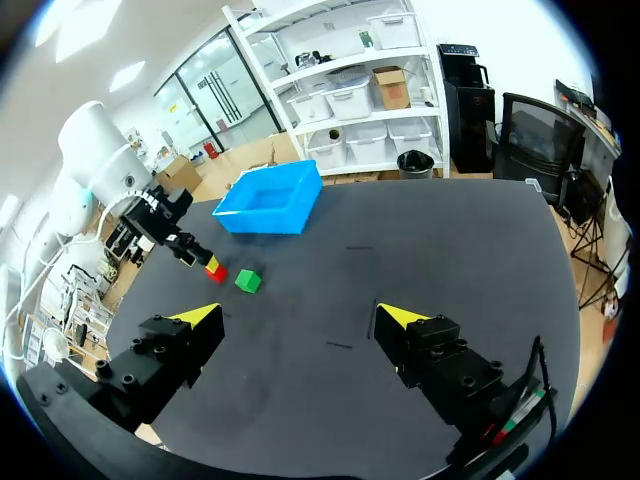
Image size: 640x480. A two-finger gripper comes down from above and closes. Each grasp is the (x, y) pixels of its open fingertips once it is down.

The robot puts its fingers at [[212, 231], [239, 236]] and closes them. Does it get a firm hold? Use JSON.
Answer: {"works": false, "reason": "misses"}

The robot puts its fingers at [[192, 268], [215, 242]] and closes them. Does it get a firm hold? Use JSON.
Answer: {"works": true}

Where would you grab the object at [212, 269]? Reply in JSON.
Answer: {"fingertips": [[196, 262], [212, 247]]}

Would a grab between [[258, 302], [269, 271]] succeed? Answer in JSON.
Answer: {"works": false, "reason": "misses"}

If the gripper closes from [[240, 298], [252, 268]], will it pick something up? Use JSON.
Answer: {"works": true}

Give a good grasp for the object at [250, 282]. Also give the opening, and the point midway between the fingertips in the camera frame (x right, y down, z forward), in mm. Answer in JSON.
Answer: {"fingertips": [[243, 298], [257, 269]], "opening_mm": 63, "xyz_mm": [-105, 92, 368]}

